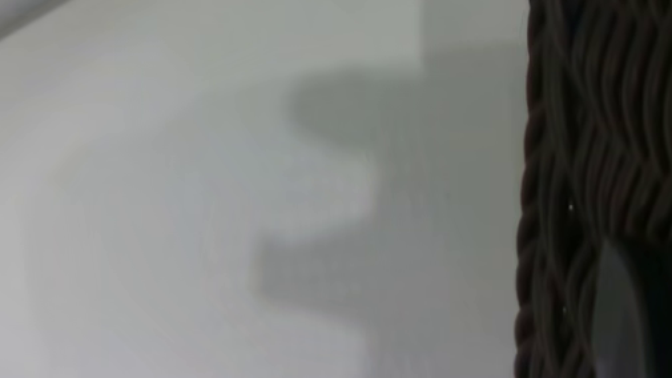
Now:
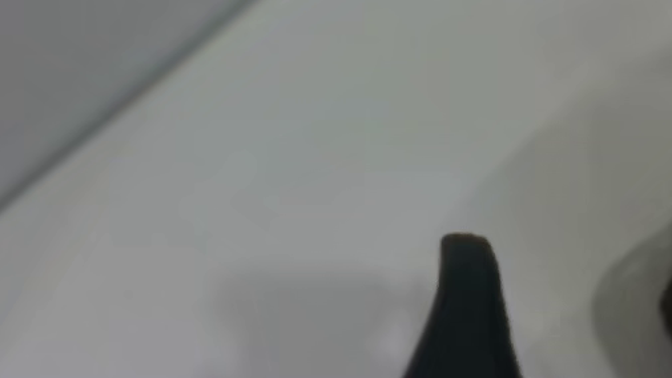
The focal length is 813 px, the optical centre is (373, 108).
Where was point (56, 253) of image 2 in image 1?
[26, 121]
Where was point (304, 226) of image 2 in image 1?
[354, 159]
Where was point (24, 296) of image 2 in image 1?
out of view
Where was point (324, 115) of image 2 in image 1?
[413, 8]
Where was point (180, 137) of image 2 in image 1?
[211, 0]
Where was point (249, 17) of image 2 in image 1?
out of view
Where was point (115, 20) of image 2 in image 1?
out of view
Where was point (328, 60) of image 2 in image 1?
out of view
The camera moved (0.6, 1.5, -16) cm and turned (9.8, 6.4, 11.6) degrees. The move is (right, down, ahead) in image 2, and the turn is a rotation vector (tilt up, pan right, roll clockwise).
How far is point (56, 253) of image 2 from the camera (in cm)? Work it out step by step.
In image 1: (26, 121)
Lens distortion: small
With the camera's turn undone = (26, 121) rotated by (-9.8, -6.4, -11.6) degrees = (-72, 352)
Shift in x = -72 - 56 = -128 px
Pixels from centre = -72 - 373 = -445 px
Depth = (focal length * move right - pixels from centre * move ahead) / shift = (813 * 0.6 - (-445) * (-16)) / (-128) = (487.8 - 7120) / (-128) = -6632.2 / (-128) = 51.8 cm
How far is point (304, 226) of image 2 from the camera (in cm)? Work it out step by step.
In image 1: (354, 159)
Lens distortion: small
With the camera's turn undone = (354, 159) rotated by (-9.8, -6.4, -11.6) degrees = (287, 314)
Shift in y = 314 - 226 = 88 px
Pixels from centre = 314 - 108 = 206 px
Depth = (focal length * move down - pixels from centre * move ahead) / shift = (813 * 1.5 - 206 * (-16)) / 88 = (1219.5 - (-3296)) / 88 = 4515.5 / 88 = 51.3 cm
